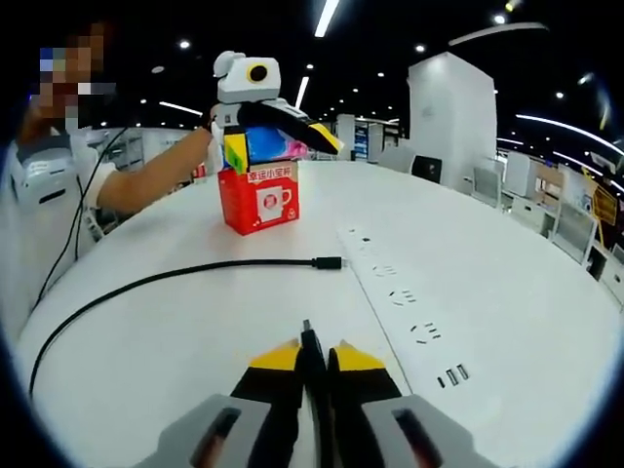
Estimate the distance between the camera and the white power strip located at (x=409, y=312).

Approximately 152 mm.

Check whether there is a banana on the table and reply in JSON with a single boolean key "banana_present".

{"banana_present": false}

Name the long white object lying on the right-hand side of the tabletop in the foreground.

A power strip

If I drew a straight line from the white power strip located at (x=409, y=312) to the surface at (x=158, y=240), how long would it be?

381 mm

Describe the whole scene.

A wide-angle view from a gripper shows a white tabletop with a power strip, black cables and a red box printed with a white mug. Another robotic gripper with black and yellow fingers is over the box, and a person's arm is visible on the left. Behind them is a large room with a dark ceiling, bright lights and office furniture.

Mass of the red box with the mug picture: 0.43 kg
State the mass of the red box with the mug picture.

The red box with the mug picture has a mass of 0.43 kg.

